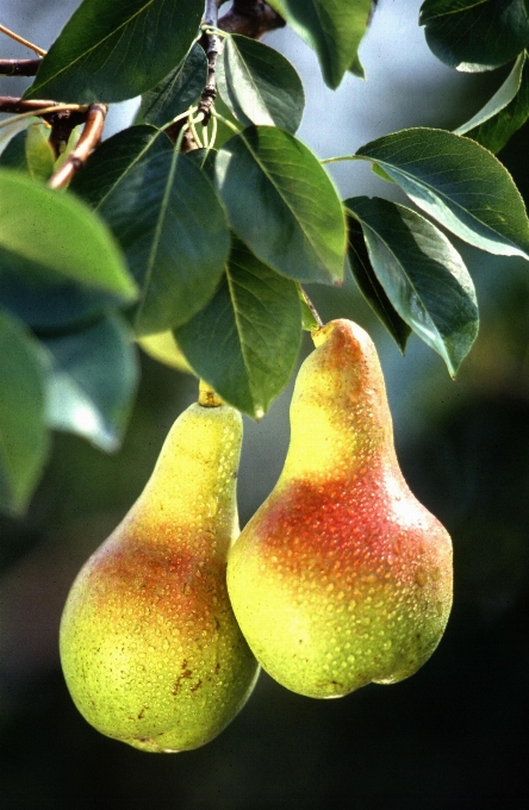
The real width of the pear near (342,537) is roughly 0.067 metres.
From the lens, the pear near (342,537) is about 0.507 metres away.
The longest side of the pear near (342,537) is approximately 0.118 metres.
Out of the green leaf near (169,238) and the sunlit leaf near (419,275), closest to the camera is the green leaf.
